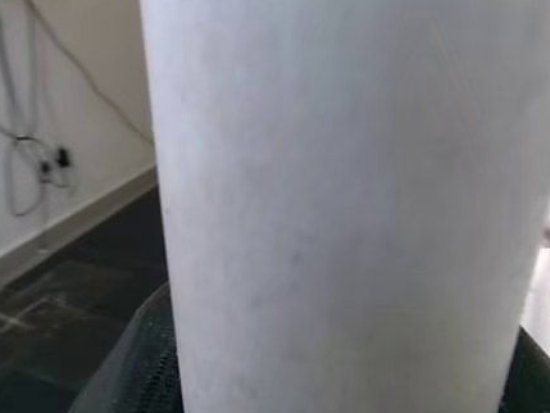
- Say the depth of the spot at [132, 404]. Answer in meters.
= 0.059
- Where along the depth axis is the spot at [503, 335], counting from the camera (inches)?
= 2.2
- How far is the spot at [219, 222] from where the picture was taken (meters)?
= 0.051
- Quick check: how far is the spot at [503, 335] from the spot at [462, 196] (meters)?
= 0.017
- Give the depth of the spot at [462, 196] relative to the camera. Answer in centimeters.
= 5.0
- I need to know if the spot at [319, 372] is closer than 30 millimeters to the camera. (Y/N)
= N
